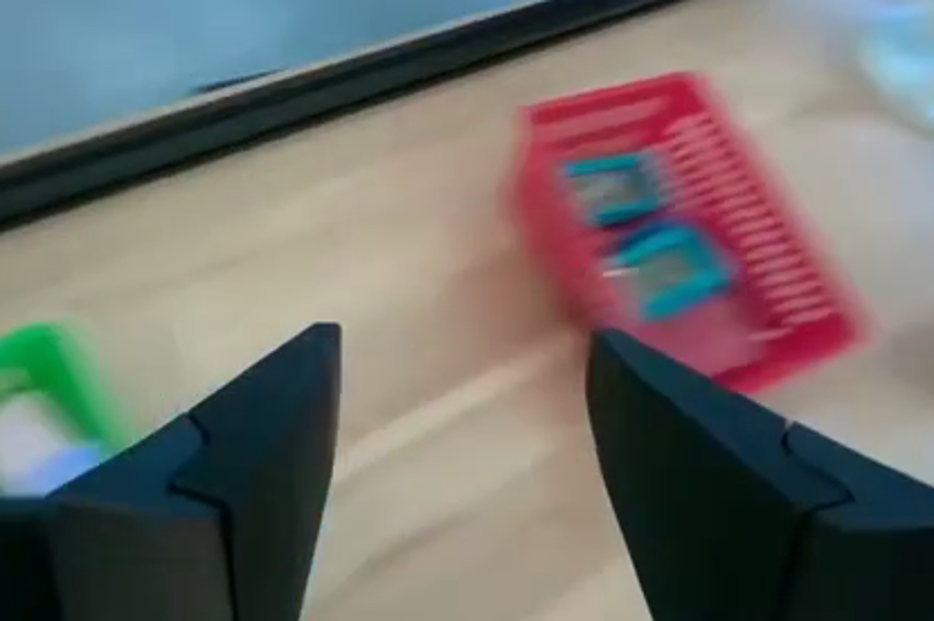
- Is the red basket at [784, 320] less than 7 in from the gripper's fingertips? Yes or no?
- no
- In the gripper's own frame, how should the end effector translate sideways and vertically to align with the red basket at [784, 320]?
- right 6.9 in; down 4.0 in
